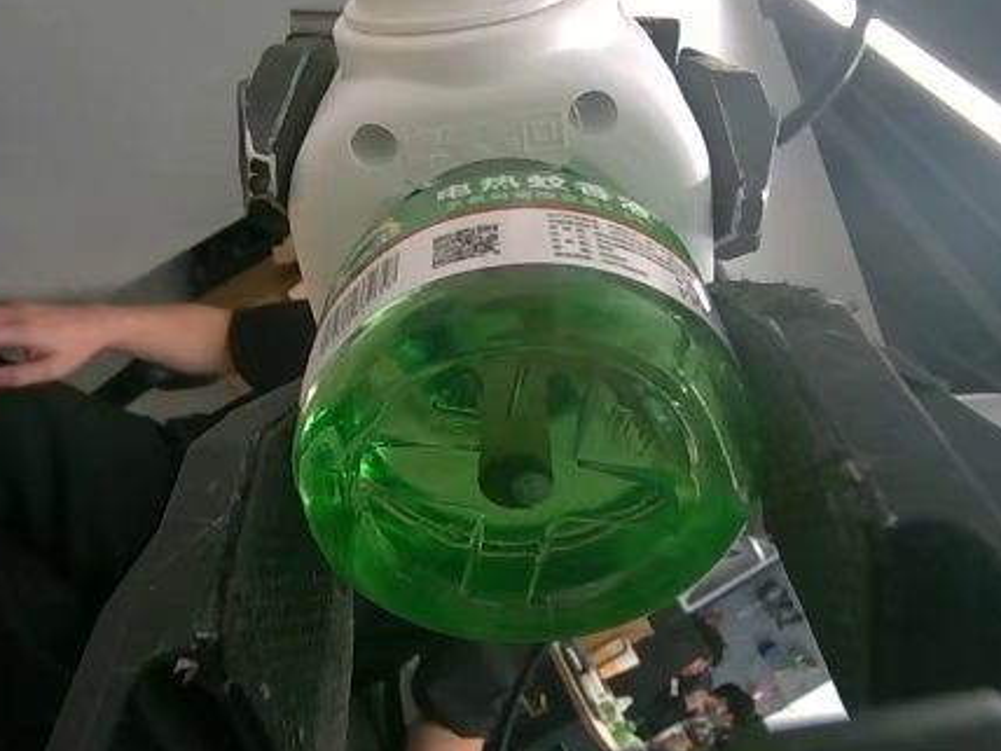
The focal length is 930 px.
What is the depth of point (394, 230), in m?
0.090
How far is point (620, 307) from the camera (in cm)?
7.8
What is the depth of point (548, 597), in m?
0.090
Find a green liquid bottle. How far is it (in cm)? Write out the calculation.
Position in the image: (525, 450)
Opposite edges: (421, 189), (598, 630)
Apparent size = sqrt((598 - 421)^2 + (630 - 189)^2) = 475 px
Actual size: about 4.7 cm
Depth = focal length * actual size / apparent size = 930 * 4.7 / 475 = 9.2 cm
